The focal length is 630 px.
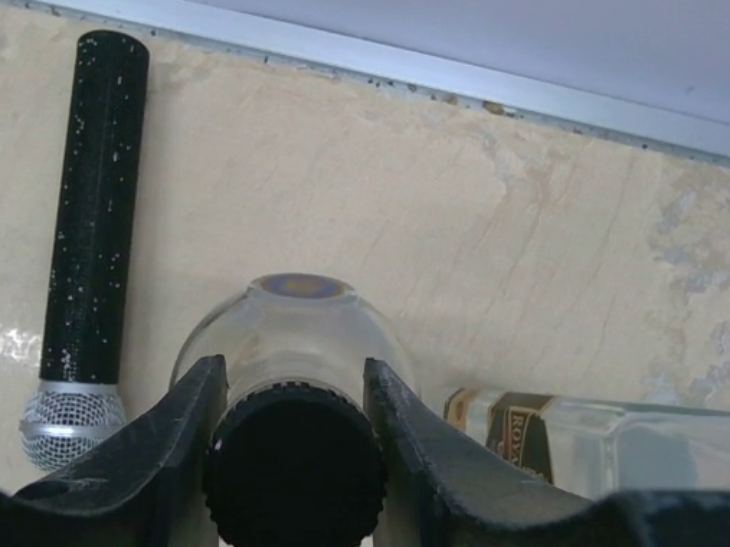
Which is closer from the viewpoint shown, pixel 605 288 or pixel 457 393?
pixel 457 393

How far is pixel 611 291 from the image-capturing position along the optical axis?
38.7cm

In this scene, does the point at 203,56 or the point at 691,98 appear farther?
the point at 691,98

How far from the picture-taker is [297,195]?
1.185 feet

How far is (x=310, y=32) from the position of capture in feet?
1.237

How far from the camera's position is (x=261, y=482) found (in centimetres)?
9.3

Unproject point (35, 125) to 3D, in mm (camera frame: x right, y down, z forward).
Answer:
(-188, -84, 340)

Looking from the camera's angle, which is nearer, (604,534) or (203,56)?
(604,534)

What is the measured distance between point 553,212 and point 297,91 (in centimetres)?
16.9

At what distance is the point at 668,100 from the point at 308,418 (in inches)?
15.52

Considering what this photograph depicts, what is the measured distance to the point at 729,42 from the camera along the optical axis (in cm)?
35.4

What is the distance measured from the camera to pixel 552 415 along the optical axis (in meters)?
0.209

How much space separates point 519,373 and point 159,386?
20.5 cm

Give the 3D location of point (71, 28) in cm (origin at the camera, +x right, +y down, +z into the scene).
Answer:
(-17.1, -14.3, 35.2)

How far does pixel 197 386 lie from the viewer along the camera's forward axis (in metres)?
0.117

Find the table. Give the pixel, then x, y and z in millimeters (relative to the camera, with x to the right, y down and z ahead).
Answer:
[573,231], at (123, -25, 388)

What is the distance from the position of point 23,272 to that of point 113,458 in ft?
0.956

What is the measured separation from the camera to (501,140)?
388 mm

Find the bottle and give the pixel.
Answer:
(300, 320)
